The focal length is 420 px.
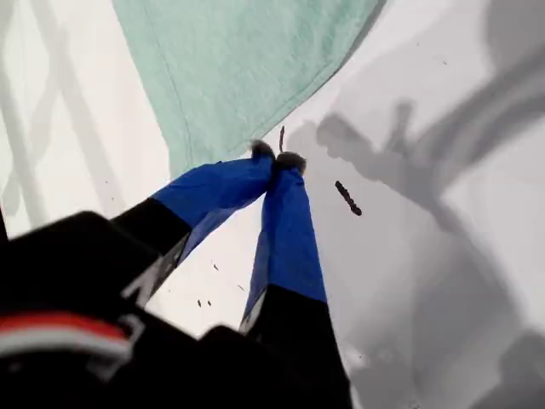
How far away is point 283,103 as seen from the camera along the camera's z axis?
8.4 cm

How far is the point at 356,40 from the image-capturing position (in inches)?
2.93

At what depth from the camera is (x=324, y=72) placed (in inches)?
3.07

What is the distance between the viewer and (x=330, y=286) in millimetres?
86

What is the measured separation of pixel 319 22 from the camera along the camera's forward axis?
2.98 inches

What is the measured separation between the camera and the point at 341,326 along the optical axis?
0.085 metres
